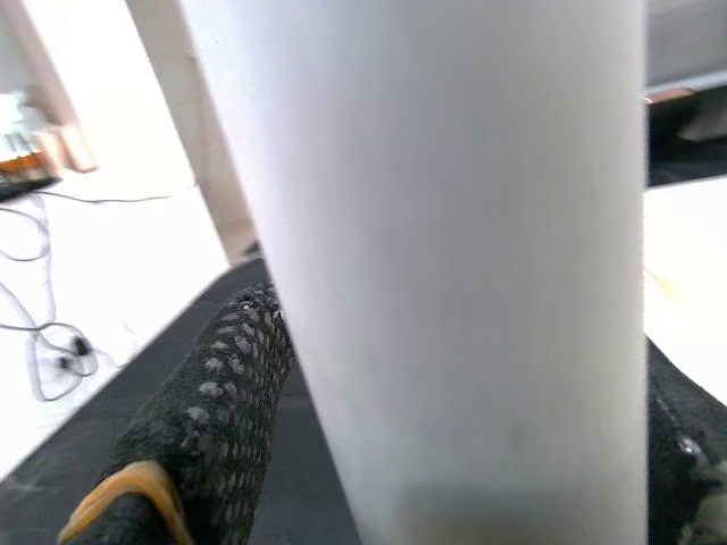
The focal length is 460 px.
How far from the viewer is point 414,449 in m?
0.059

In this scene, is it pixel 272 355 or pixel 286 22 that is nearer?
pixel 286 22

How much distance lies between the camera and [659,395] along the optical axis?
64mm

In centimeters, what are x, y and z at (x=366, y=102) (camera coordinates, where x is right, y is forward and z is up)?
(0.0, 5.0, 1.8)

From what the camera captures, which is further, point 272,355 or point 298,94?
point 272,355

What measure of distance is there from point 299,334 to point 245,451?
0.058 ft

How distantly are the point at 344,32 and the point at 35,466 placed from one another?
437mm

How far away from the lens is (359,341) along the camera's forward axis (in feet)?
0.194

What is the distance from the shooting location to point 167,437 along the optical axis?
0.058 m

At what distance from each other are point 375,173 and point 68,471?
1.303 ft

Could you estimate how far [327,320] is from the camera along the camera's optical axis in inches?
2.37

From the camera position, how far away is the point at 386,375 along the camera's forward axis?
0.058 m

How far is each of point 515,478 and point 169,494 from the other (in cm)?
4.2

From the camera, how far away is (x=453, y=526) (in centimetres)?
6.0

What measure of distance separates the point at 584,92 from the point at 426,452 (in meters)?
0.046

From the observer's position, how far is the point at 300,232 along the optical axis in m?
0.060

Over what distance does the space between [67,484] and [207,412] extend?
0.357m

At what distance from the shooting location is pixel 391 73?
0.049 meters

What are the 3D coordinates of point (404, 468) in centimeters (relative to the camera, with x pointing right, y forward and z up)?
(0.6, 6.0, -2.7)

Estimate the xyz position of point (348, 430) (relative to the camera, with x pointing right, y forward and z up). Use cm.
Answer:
(-0.2, 6.4, -2.3)
